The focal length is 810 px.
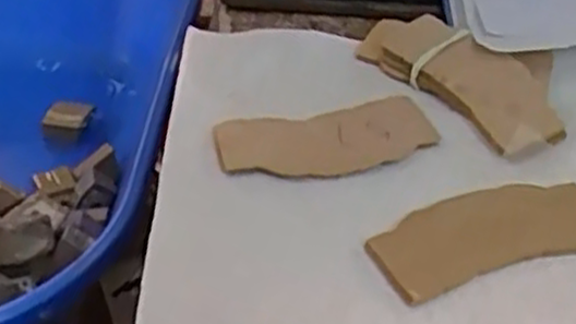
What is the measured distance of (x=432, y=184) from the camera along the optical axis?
1.300 ft

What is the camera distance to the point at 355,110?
0.425 meters

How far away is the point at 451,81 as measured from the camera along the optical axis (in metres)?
0.444

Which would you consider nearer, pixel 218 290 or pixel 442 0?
pixel 218 290

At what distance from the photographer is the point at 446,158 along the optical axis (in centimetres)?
41.1

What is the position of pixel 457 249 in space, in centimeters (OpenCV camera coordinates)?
(7.6, 3.9, 35.8)

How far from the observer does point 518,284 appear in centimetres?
34.4

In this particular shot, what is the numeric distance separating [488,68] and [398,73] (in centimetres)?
5.1

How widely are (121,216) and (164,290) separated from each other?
19.5 centimetres

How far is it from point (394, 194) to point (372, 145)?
35 millimetres

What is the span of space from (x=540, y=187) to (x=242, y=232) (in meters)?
0.147

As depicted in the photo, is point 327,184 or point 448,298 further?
point 327,184

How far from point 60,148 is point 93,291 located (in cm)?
29.5

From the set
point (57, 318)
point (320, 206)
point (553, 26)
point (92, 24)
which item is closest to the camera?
point (320, 206)

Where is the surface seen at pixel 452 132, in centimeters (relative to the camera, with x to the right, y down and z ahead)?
(8.8, -1.6, 42.9)

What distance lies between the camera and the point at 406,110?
439 mm

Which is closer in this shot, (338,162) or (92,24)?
(338,162)

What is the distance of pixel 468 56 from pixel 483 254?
141mm

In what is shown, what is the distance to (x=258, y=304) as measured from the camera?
1.107 feet

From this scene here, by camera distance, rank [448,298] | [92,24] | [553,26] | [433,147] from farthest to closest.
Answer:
[92,24] > [553,26] > [433,147] > [448,298]

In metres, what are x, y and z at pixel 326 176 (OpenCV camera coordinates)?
(0.019, 0.007, 0.396)

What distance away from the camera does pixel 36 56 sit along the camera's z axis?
90.1cm

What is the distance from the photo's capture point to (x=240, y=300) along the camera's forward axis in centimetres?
34.0
